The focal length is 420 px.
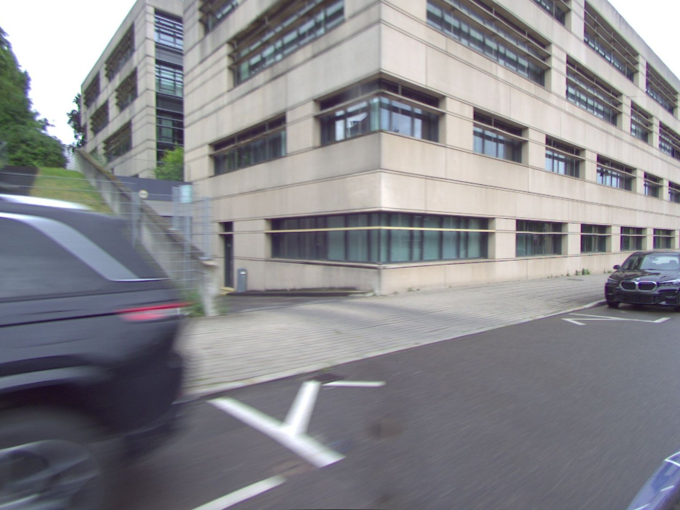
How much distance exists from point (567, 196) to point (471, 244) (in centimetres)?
864

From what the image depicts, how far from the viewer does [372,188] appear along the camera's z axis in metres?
13.5

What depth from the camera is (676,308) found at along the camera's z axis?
11218 millimetres

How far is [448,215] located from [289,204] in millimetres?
6435

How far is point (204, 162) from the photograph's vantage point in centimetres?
2348

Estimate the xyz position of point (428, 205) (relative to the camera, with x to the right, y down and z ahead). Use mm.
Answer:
(3094, -1662, 14843)

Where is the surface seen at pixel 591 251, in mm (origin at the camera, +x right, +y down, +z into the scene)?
(14927, -206, 25045)

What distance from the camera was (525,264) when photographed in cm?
1967

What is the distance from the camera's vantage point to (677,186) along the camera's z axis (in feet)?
129

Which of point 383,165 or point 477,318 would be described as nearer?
point 477,318

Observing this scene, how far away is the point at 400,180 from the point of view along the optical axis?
1379 cm

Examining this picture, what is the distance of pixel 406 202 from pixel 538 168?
32.4ft

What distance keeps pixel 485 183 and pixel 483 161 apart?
848mm

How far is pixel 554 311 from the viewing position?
33.9ft

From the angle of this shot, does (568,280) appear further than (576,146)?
No

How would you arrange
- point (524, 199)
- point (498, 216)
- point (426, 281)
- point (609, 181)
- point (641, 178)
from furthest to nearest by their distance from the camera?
point (641, 178), point (609, 181), point (524, 199), point (498, 216), point (426, 281)

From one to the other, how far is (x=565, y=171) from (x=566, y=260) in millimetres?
4570

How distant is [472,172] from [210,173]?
555 inches

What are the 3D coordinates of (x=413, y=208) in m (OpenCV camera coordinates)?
(2.49, -1.54, 14.33)

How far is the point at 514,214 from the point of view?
1889 centimetres

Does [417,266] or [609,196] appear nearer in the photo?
[417,266]

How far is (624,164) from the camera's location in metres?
30.3

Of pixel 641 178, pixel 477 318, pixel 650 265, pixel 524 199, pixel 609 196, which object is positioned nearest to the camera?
pixel 477 318
